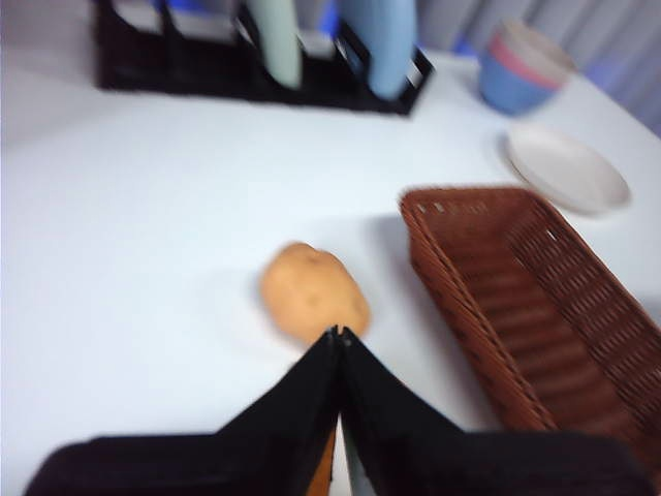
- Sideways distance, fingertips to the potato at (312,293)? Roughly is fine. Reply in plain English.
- Something like 2 cm left.
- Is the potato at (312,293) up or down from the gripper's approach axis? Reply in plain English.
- It's down in the gripper's frame.
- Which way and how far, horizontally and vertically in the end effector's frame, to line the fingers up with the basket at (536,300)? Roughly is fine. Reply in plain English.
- Shift 19 cm right and 13 cm down.
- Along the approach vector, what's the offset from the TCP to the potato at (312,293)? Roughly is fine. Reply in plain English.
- The potato at (312,293) is 18 cm ahead.
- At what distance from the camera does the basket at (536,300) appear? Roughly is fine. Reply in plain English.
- Maybe 45 cm.
